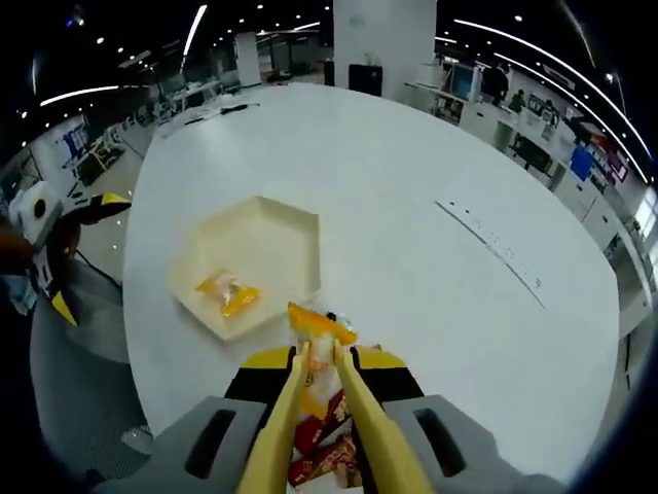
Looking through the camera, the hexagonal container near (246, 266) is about 28 centimetres away.
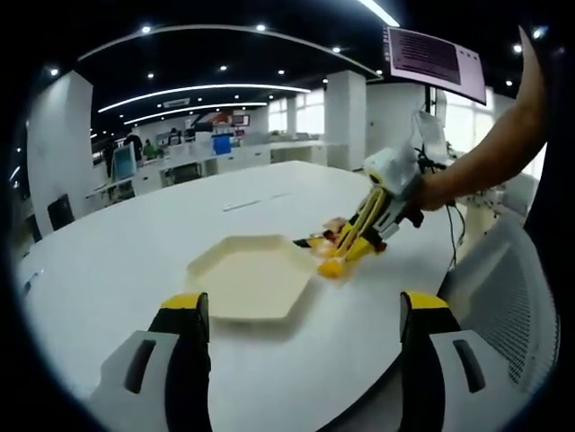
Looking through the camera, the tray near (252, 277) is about 30 centimetres away.
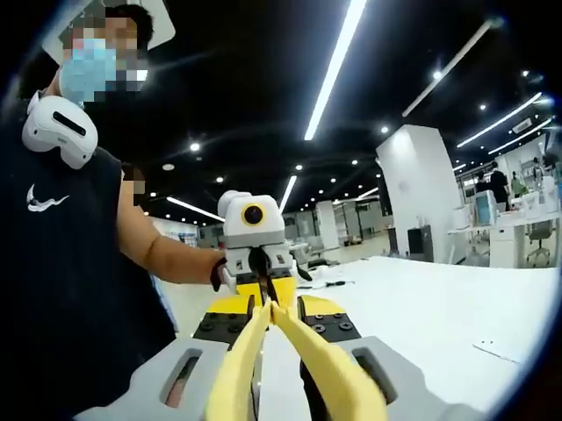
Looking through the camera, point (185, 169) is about 343 centimetres away.
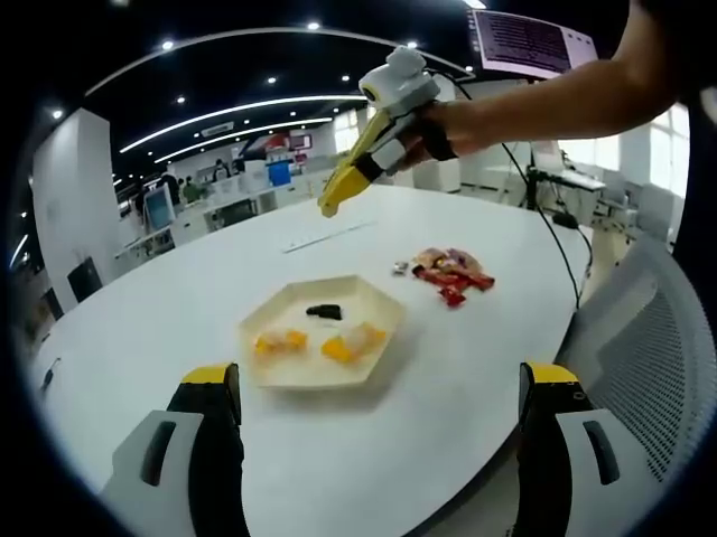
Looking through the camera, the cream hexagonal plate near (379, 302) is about 33 centimetres away.
